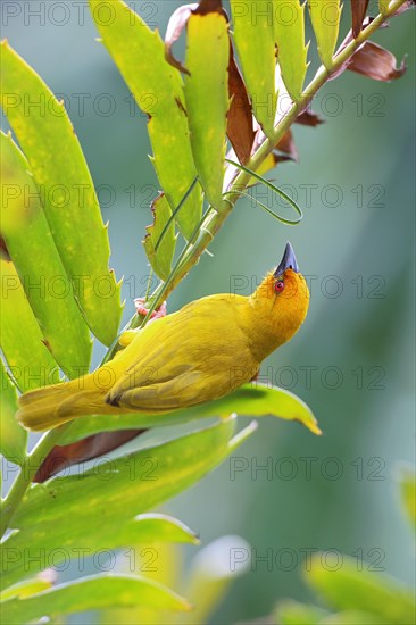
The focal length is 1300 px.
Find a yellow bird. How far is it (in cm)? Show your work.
Pixel: (183, 355)
Edge pixels: (24, 425), (308, 296)
Span in pixels = sqrt((308 - 24)^2 + (425 - 296)^2) = 312 px
Real span: about 13.8 cm
Distance from the camera = focal length * real span / span in pixels = 1300 * 13.8 / 312 = 57.5 cm
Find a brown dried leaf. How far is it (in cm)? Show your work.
Pixel: (239, 114)
Edge pixels: (230, 42), (244, 163)
Span in pixels = sqrt((244 - 230)^2 + (163 - 42)^2) = 122 px
Real span: about 4.5 cm
Distance from the camera = focal length * real span / span in pixels = 1300 * 4.5 / 122 = 48.0 cm
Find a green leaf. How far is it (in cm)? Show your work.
Pixel: (219, 407)
Edge pixels: (65, 432), (304, 402)
Span in pixels = sqrt((304 - 65)^2 + (432 - 402)^2) = 241 px
Real span: about 9.7 cm
Distance from the camera = focal length * real span / span in pixels = 1300 * 9.7 / 241 = 52.3 cm
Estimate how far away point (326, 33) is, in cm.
47.5
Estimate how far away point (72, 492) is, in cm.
49.5
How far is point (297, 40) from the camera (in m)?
0.47
